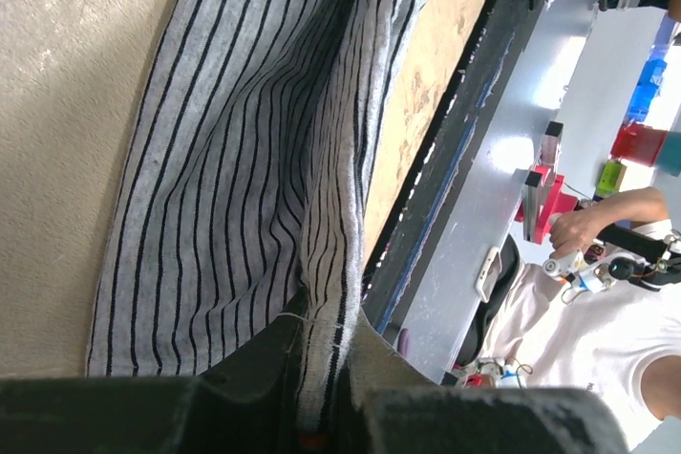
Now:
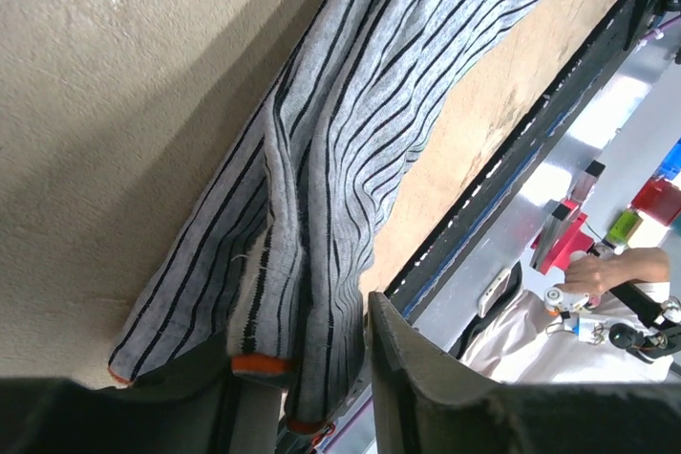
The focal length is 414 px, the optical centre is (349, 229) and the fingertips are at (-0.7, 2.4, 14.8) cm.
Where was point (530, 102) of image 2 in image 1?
[444, 80]
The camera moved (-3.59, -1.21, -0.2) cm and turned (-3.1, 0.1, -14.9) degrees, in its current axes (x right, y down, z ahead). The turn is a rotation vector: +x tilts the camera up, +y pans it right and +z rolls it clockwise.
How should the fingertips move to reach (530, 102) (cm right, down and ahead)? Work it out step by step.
In image 1: (444, 80)
Lens distortion: small
Without the rotation = (444, 80) rotated by (3.1, -0.1, 14.9) degrees = (484, 85)
Disparity in x = 484 − 530 = -46 px
Pixels from centre = 484 − 349 = 135 px
Depth = (focal length × move right − pixels from centre × move ahead) / disparity = (414 × (-3.59) − 135 × (-0.2)) / (-46) = (-1486.26 − (-27)) / (-46) = -1459.26 / (-46) = 31.7 cm
Right of the camera ≈ 14.0 cm
Down from the camera ≈ -9.8 cm
From the fingertips = (right, down, depth) − fingertips = (14.0, -9.8, 31.7) − (-0.7, 2.4, 14.8) = (14.7, -12.2, 16.9) cm
Between the fingers? no
